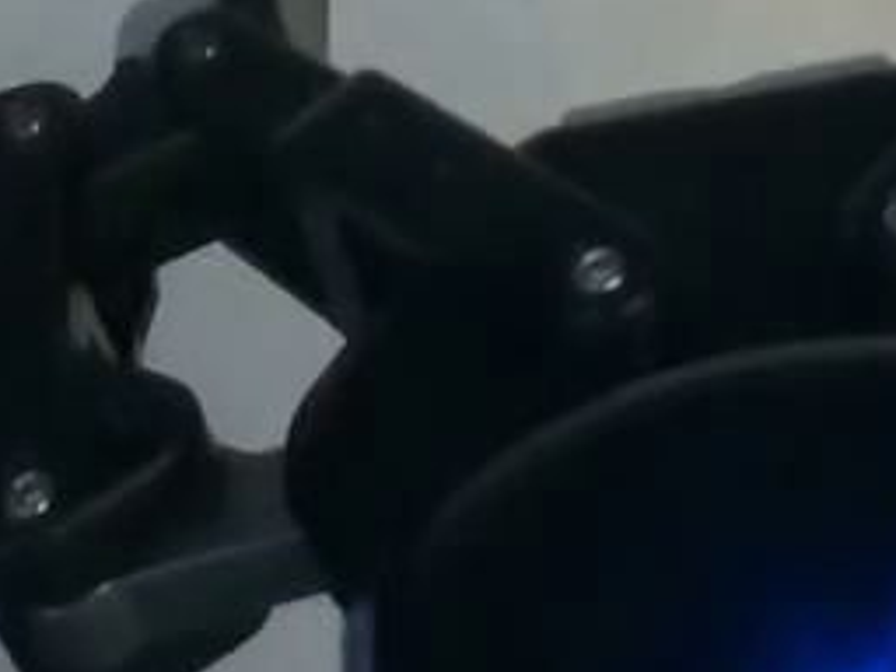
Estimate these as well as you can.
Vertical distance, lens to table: 397 mm
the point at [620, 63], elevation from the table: 0 mm
